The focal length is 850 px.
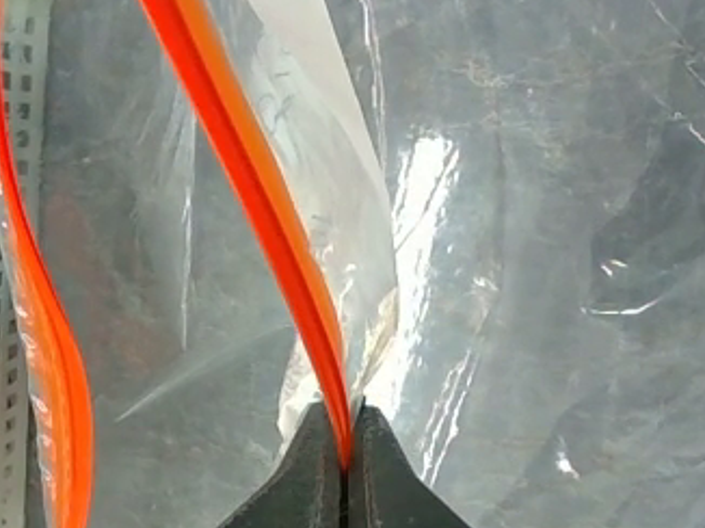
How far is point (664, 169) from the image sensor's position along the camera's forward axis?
24.6 cm

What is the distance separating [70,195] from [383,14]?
0.149 metres

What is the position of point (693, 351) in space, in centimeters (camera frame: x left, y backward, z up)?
(-10.1, -24.7, -2.6)

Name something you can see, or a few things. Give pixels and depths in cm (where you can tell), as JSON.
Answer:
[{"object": "bag", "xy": [645, 219], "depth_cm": 25.0}, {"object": "zipper", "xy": [213, 46]}]

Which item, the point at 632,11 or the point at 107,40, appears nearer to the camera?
the point at 632,11

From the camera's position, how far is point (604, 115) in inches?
9.93

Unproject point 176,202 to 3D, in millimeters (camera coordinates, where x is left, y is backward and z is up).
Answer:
(66, -321, 23)

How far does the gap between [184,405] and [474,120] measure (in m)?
0.157

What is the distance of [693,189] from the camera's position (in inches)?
9.58

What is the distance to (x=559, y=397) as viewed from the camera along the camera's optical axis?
266 millimetres

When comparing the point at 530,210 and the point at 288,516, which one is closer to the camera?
the point at 288,516

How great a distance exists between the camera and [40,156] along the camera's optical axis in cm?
33.7

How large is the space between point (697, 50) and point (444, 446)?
14.6 cm

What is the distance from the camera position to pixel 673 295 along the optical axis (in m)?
0.248

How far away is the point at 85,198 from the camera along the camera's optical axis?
339 mm

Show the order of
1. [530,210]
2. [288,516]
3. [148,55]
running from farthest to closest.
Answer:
1. [148,55]
2. [530,210]
3. [288,516]

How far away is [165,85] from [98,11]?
0.137 ft

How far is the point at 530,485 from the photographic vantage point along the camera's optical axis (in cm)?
27.2
